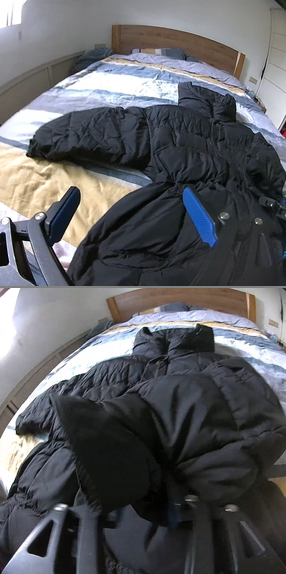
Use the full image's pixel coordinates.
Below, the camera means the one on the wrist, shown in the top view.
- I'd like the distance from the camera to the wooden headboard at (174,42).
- 138.0 cm
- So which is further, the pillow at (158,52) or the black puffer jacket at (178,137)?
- the pillow
